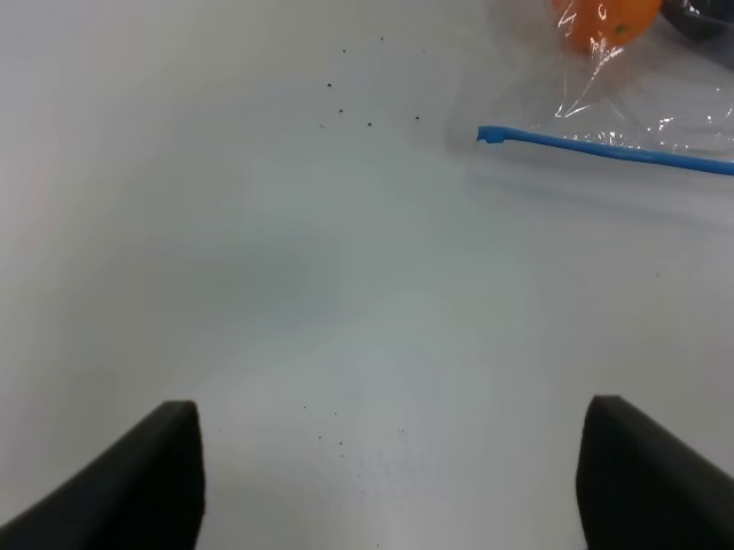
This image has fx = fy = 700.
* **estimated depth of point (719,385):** 38.4 cm.
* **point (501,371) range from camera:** 38.9 cm.
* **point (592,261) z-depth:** 42.7 cm.
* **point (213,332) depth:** 40.3 cm.
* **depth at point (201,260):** 43.0 cm.
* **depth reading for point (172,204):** 45.3 cm.
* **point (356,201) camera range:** 45.4 cm.
